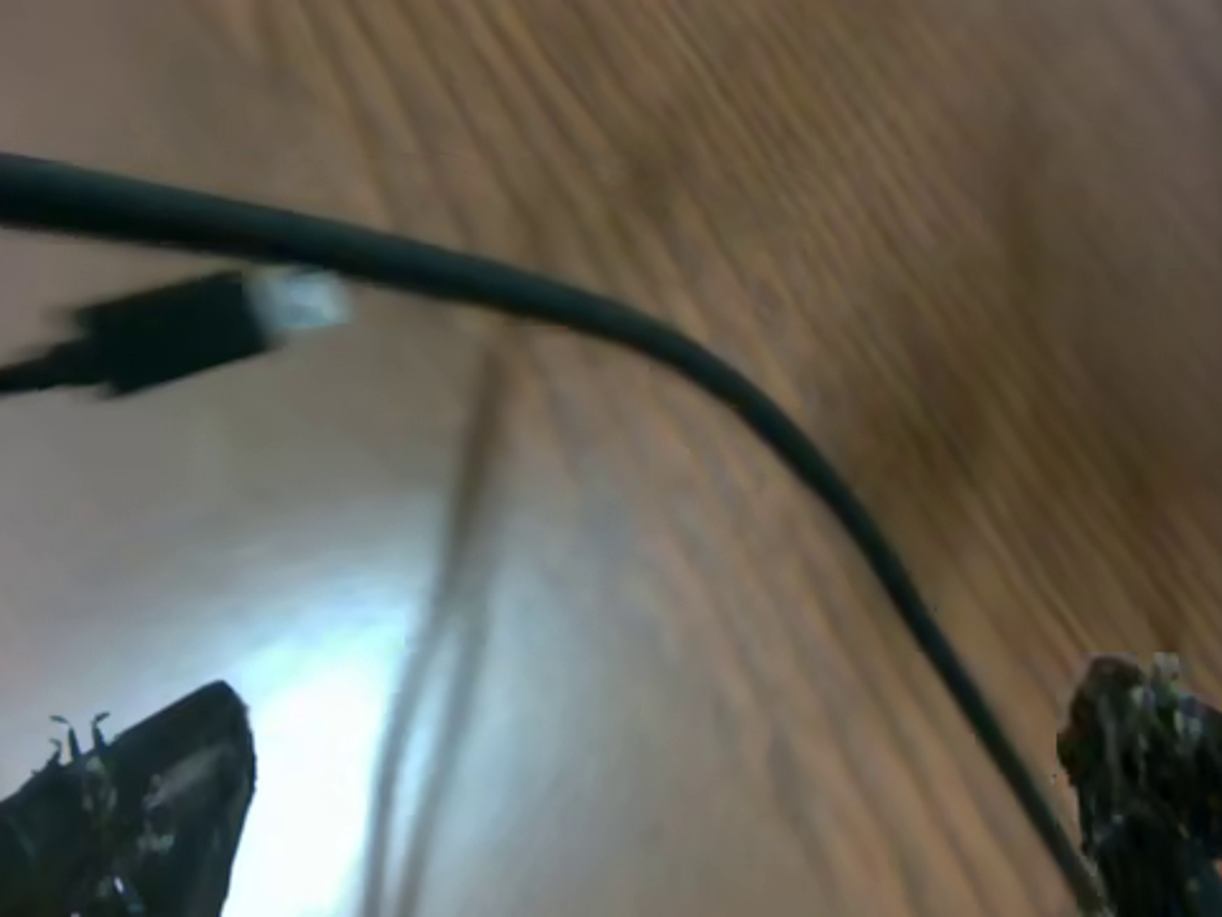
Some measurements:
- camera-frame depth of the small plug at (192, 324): 24.2 cm
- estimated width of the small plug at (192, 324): 2.7 cm
